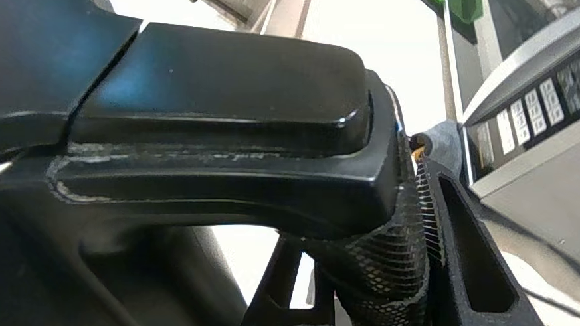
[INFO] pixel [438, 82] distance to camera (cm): 68.7
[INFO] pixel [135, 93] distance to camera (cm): 6.9
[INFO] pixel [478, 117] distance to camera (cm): 53.4
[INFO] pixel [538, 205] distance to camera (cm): 47.0
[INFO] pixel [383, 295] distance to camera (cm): 7.9
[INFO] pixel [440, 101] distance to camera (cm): 65.3
